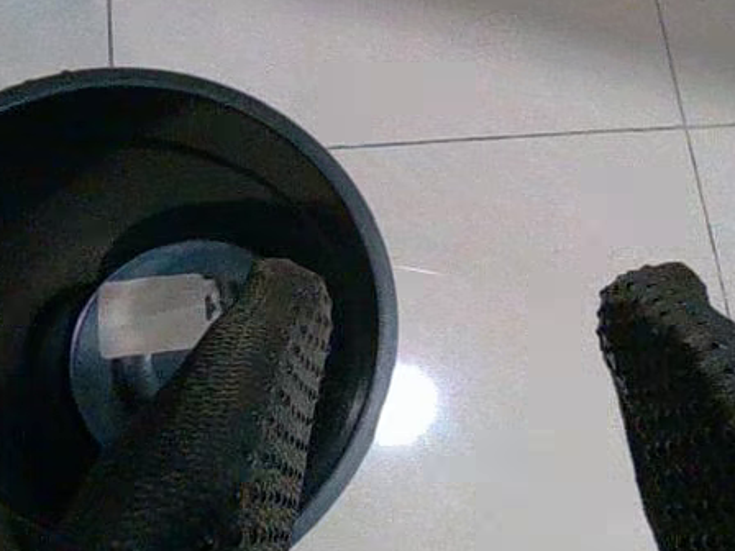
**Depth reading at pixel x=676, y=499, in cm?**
7.2cm

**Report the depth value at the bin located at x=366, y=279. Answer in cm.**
32.9cm

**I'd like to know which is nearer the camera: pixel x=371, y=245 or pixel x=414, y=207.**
pixel x=371, y=245

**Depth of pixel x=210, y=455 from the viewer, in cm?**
6.3cm

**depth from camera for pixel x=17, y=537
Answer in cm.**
34.1cm

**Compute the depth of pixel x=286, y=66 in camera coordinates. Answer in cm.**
57.5cm

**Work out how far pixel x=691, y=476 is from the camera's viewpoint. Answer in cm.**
6.9cm

